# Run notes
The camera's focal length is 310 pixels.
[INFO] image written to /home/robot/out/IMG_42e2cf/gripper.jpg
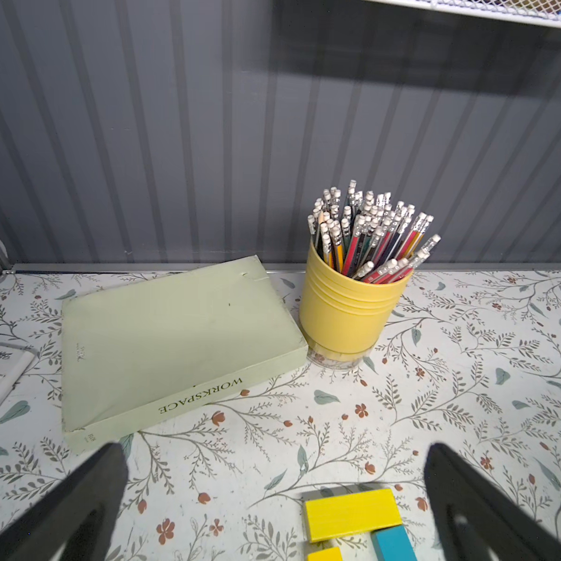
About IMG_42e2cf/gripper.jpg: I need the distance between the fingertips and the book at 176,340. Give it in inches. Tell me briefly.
Around 12.2 inches, I'd say.

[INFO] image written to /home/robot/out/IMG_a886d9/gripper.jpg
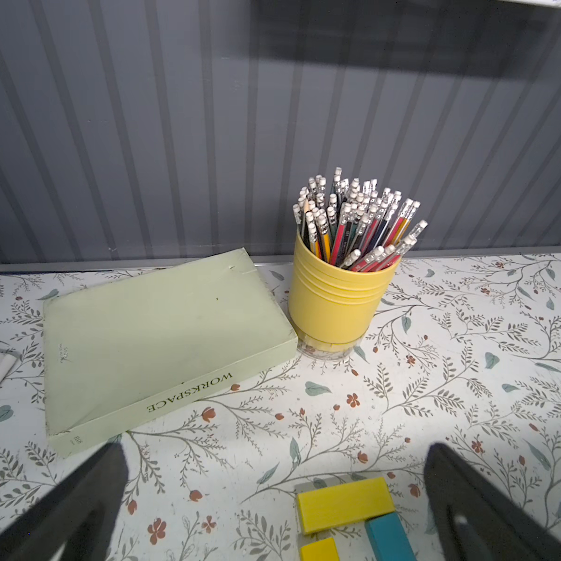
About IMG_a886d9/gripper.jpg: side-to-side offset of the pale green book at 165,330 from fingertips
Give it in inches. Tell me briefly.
5.1 inches to the left.

